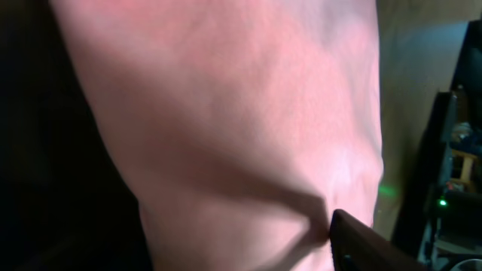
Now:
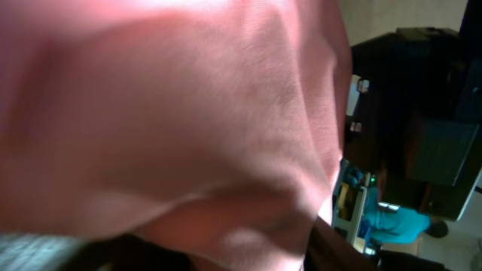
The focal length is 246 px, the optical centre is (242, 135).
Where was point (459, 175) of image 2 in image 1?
out of view
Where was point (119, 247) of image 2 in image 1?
on the gripper
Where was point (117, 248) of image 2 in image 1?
on the gripper
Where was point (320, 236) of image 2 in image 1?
on the gripper
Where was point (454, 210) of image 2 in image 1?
out of view
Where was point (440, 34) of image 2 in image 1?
moved
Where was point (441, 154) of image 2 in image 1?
out of view
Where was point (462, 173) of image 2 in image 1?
out of view
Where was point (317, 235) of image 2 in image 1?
on the gripper
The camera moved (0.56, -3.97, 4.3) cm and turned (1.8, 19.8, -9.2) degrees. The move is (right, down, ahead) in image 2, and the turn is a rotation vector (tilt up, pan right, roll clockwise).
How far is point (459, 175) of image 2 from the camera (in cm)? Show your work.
Match in image 1: out of view, so can't triangulate
Estimated depth ≈ 9.1 cm
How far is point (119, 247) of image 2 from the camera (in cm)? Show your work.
Match in image 1: it moves with the camera, so can't triangulate
Estimated depth ≈ 6.4 cm
